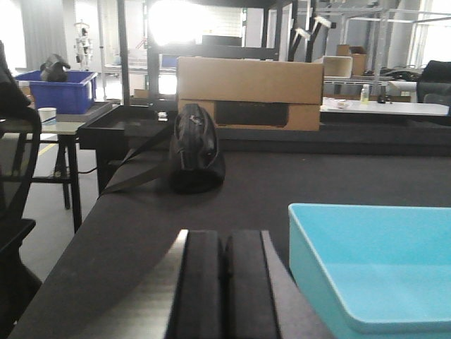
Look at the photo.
the cardboard box near 254,85 size along longest axis (m): 0.455
estimated width of the cardboard box near 254,85 (m): 0.212
farther item, the pale cyan blue bin near 370,266 vs the cardboard box near 254,85: cardboard box
